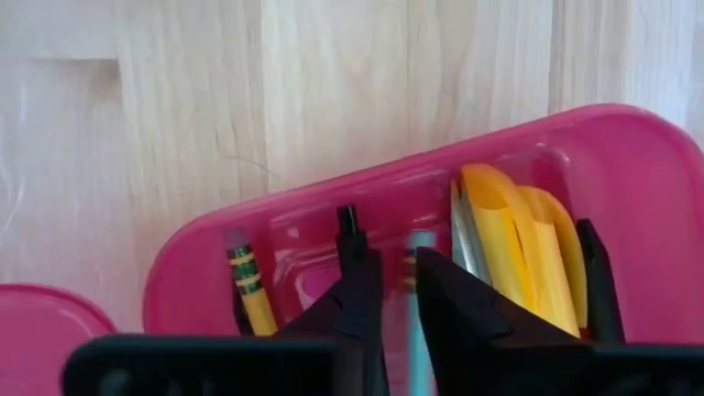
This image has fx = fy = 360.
Query: Compute the depth of the spot at pixel (x=157, y=296) in camera coordinates.
Result: That's 12.0 centimetres.
Query: How far does the spot at pixel (x=151, y=26) lie from the point of view of this shot?
Result: I'd estimate 11.4 centimetres.
Query: Say the depth of the spot at pixel (x=524, y=293).
Result: It's 9.7 centimetres away.
Query: the camera and the spot at pixel (x=25, y=99) more than 30 centimetres apart? Answer yes or no.
Result: no
